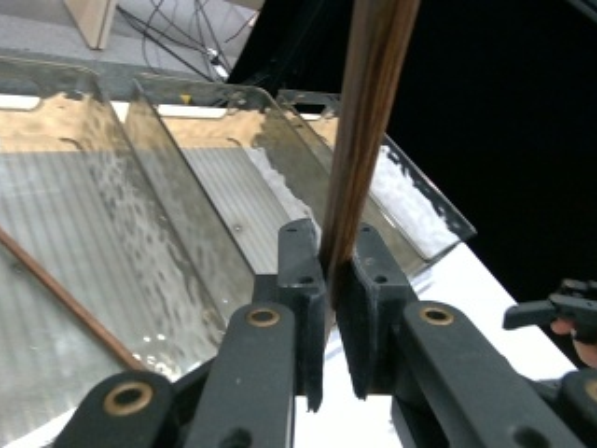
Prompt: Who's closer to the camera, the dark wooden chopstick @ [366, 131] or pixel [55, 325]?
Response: That's the dark wooden chopstick @ [366, 131].

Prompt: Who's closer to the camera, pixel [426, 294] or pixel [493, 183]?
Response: That's pixel [426, 294].

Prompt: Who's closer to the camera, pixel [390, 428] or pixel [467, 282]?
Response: That's pixel [390, 428].

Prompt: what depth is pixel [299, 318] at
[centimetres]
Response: Close to 7.7 cm.

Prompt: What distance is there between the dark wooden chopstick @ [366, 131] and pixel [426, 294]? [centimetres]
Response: Looks like 46.8 cm.

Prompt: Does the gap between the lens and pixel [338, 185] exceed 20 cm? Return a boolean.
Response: False

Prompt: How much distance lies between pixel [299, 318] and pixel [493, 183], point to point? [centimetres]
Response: The distance is about 96.3 cm.

